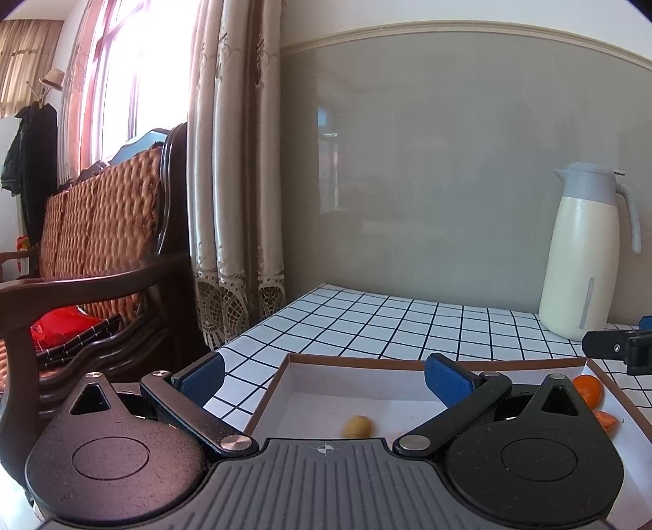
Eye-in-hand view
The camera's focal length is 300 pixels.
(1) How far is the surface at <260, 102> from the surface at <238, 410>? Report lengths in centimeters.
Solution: I get 55.3 cm.
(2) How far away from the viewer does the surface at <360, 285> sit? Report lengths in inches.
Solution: It's 24.9 in away.
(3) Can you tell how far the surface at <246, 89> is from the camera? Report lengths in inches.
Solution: 20.6 in or so.
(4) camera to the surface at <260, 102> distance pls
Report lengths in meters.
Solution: Its depth is about 0.529 m.
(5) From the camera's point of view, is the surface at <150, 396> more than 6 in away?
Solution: No
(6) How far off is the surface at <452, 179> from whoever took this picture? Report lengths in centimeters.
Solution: Somewhere near 50.1 cm.
